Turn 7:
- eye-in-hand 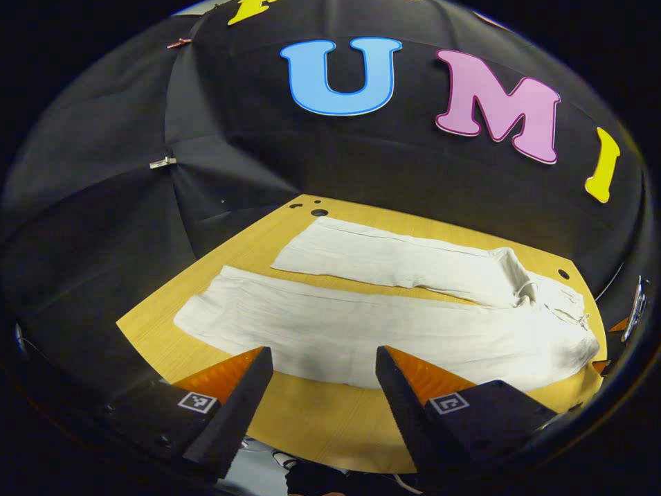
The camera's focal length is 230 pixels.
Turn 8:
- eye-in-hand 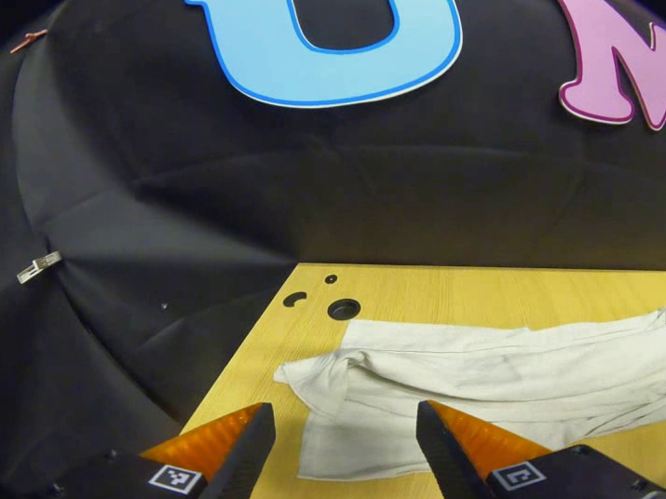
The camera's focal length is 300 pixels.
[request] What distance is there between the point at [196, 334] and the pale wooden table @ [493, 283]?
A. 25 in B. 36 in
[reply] A.
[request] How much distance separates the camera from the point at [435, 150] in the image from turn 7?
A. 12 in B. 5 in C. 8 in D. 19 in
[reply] D.
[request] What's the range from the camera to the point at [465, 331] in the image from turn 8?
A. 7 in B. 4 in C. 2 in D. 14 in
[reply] D.
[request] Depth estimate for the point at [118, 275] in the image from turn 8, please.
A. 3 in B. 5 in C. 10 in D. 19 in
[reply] D.
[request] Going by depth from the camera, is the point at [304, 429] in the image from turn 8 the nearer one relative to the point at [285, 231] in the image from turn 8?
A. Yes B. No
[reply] A.
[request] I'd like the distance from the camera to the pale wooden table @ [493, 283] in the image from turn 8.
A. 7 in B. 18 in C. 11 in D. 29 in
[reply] B.
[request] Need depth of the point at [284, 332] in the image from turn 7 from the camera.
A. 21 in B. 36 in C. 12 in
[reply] C.
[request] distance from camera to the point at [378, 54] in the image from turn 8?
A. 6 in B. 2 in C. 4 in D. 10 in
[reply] D.
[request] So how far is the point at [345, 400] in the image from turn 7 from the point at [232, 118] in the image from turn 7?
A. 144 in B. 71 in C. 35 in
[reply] C.
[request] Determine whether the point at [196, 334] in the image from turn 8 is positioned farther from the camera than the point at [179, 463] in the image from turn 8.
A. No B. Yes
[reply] B.
